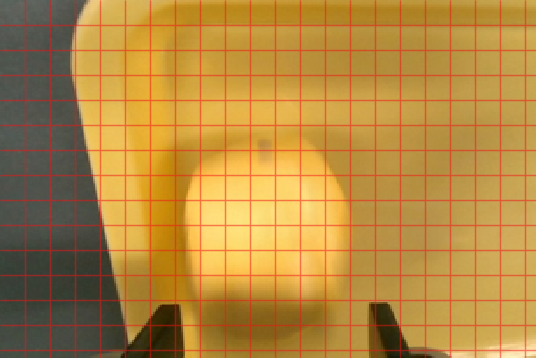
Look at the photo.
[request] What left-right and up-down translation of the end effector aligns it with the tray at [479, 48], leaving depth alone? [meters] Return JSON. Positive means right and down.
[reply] {"right_m": 0.084, "down_m": -0.114}
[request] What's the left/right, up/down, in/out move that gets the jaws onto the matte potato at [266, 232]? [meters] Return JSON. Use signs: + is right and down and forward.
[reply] {"right_m": -0.003, "down_m": -0.043, "forward_m": -0.005}
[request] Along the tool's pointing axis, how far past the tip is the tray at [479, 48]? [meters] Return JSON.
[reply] {"result_m": 0.026}
